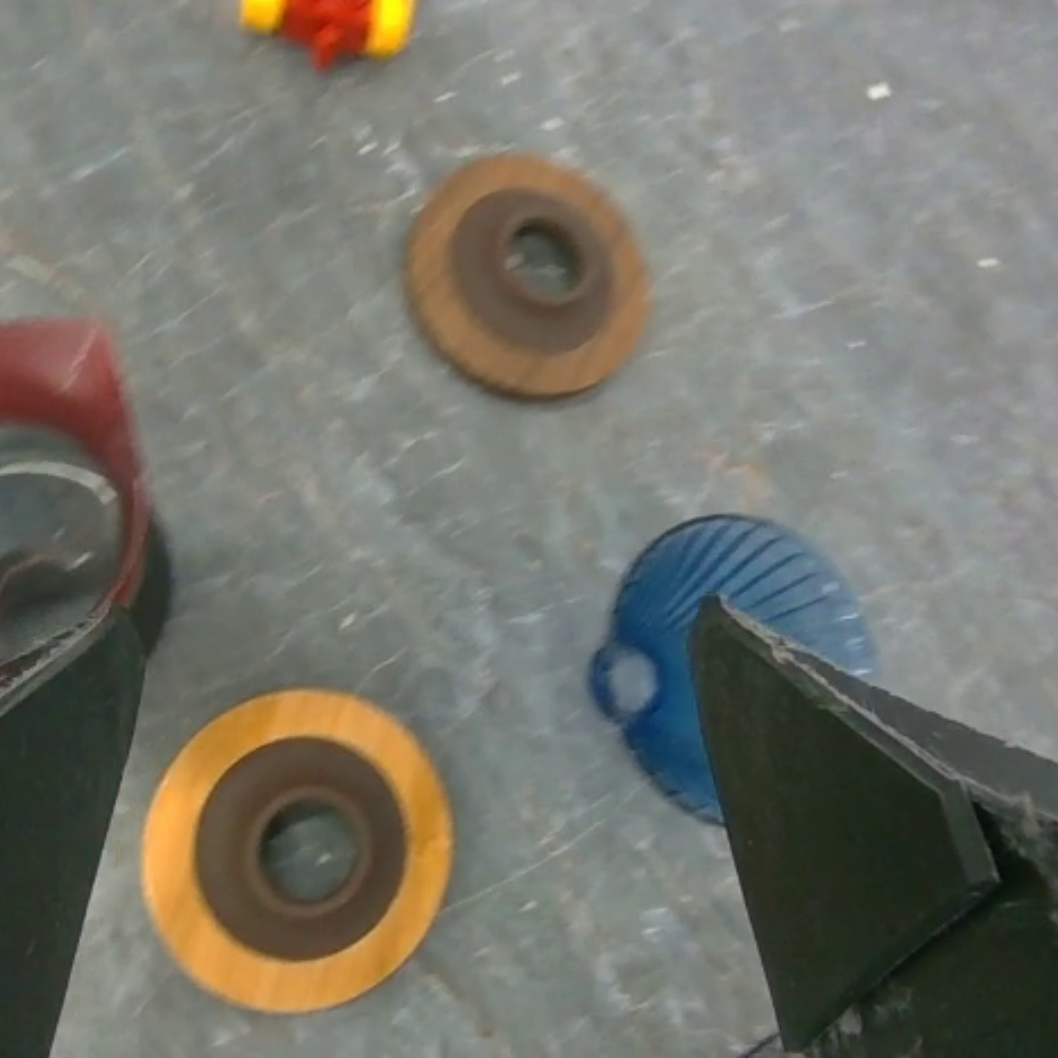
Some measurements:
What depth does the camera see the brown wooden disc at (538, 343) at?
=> Around 37.3 centimeters.
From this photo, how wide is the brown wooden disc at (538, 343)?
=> Around 9.8 centimeters.
